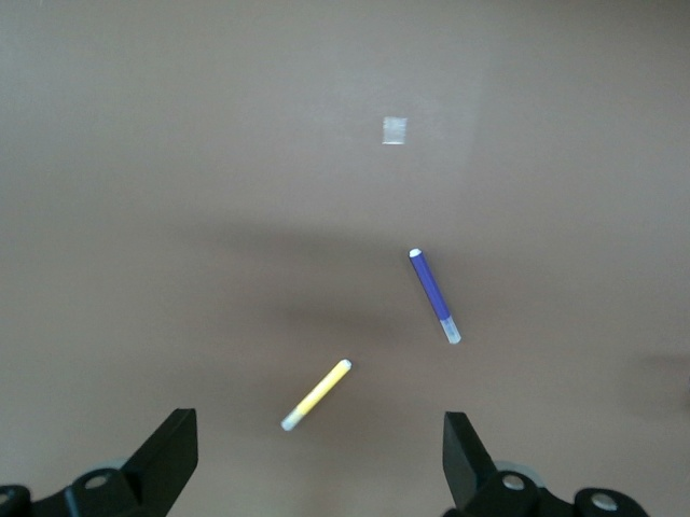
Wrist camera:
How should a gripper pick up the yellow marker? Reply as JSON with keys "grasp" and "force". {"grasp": "close the jaws across the middle of the barrel", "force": "gentle"}
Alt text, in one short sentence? Two markers lie on a plain surface in front of a robot gripper's open black fingers.
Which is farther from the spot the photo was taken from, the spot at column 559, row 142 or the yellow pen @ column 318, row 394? yellow pen @ column 318, row 394
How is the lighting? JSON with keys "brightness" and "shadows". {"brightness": "dim to moderate", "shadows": "soft and blurry"}
